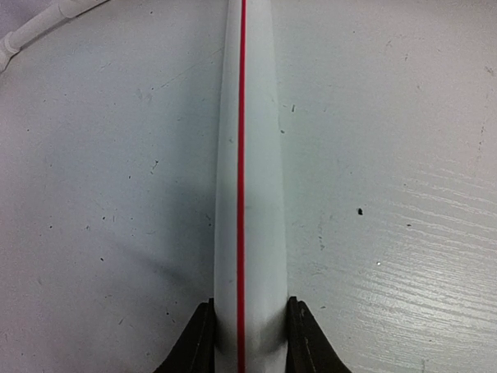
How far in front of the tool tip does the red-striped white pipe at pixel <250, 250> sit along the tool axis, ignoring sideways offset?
14 mm
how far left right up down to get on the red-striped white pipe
2 mm left; 19 mm up
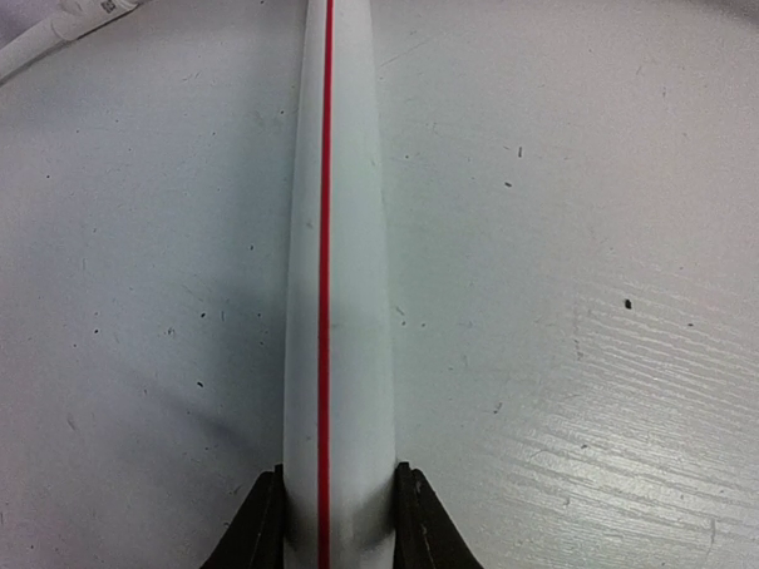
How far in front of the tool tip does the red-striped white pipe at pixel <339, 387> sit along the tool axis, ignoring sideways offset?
17 mm
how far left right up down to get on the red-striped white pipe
2 mm left; 17 mm up
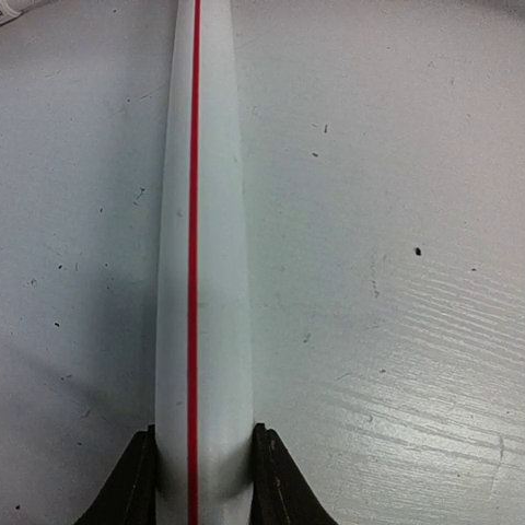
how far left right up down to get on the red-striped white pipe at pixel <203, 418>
2 mm left; 7 mm up
